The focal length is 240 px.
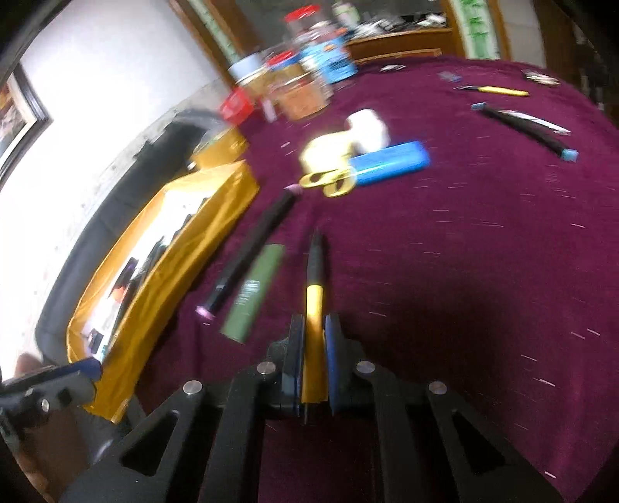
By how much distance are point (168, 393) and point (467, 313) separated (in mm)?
223

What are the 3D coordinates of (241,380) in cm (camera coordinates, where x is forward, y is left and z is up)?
(7.0, 2.3, -3.9)

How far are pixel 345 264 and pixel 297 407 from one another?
108 mm

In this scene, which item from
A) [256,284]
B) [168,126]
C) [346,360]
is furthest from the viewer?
[168,126]

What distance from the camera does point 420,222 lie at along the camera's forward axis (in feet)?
0.503

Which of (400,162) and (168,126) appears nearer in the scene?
(400,162)

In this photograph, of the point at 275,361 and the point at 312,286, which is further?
the point at 312,286

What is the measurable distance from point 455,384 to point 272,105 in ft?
1.706

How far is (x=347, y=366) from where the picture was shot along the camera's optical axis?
3.04 inches

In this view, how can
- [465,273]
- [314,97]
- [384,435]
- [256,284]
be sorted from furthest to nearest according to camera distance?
[314,97] → [256,284] → [465,273] → [384,435]

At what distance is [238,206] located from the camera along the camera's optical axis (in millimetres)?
247

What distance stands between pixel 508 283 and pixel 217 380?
7.76 inches

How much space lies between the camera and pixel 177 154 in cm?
110.8

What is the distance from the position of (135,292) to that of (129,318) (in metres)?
0.108

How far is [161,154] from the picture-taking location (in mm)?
1061

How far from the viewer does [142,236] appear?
334 millimetres

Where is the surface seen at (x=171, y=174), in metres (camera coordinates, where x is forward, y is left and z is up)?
(1.088, 0.765, 0.479)

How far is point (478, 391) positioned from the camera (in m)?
0.081

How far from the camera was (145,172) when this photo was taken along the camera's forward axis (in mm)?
1005

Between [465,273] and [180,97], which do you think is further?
[180,97]

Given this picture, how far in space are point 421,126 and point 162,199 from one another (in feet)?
1.383

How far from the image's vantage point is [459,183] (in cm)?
15.8

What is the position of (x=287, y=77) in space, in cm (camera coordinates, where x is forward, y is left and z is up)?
(31.3, 3.9, 31.1)
